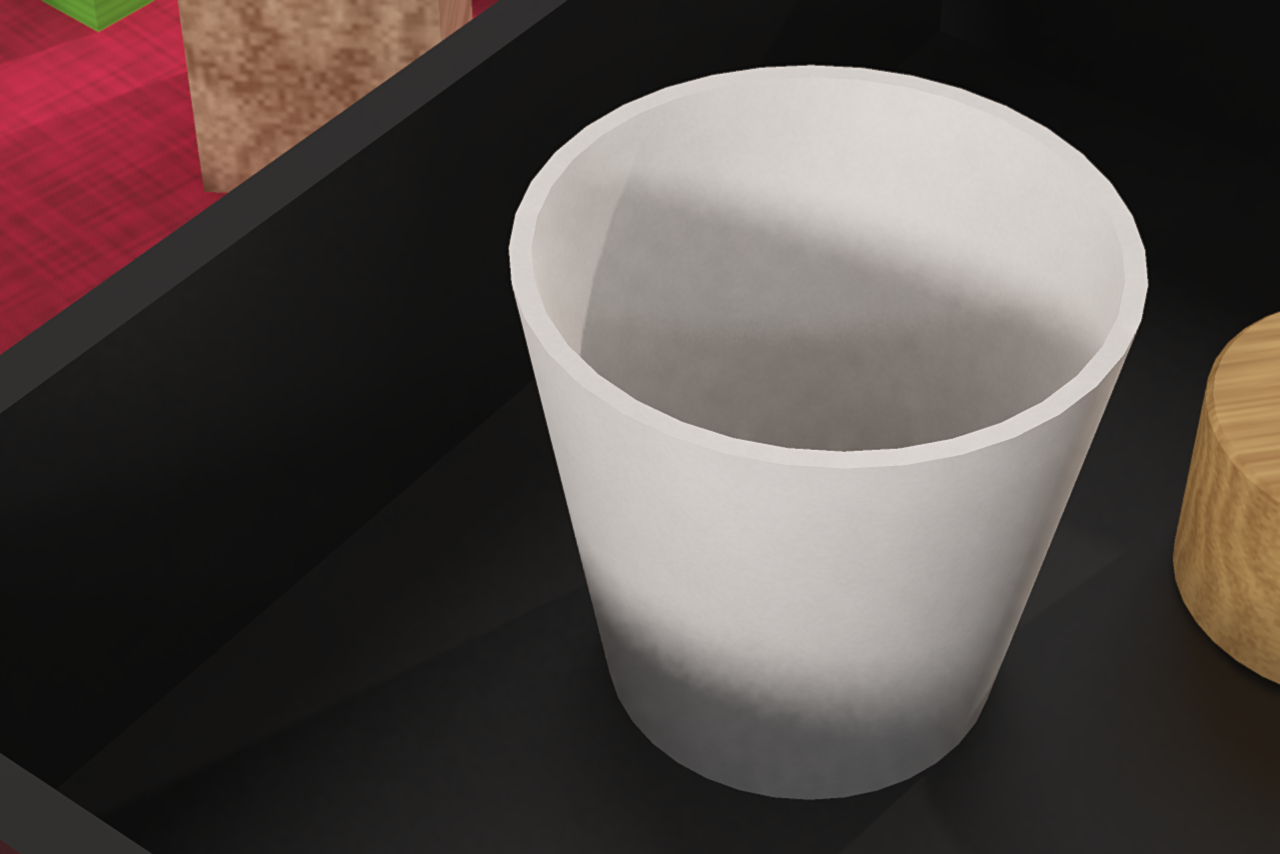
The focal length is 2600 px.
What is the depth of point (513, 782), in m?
0.386
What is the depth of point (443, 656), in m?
0.404
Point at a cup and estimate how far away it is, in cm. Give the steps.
Pixel: (824, 334)
Edge pixels: (640, 729), (906, 75)
Apparent size = sqrt((906 - 640)**2 + (729 - 75)**2) = 706 px
Physical size ~ 10.5 cm
Depth = focal length * physical size / apparent size = 2600 * 10.5 / 706 = 38.7 cm
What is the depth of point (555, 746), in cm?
39.1
